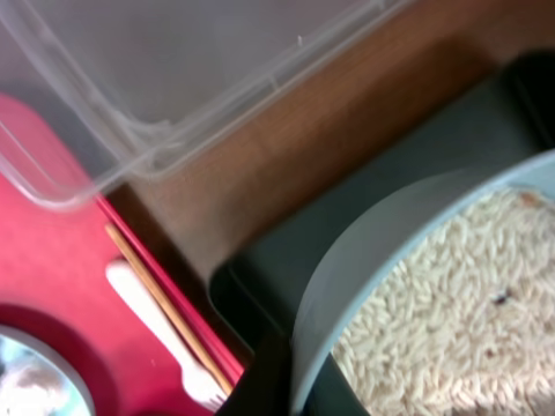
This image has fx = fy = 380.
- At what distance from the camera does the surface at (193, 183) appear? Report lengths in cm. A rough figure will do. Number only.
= 28
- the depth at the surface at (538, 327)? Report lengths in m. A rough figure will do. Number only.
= 0.12
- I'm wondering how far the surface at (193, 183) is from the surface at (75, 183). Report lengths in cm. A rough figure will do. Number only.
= 9
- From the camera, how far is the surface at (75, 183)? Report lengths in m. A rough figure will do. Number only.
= 0.28
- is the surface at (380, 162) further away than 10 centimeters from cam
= Yes.
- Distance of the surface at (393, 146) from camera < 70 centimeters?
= Yes.
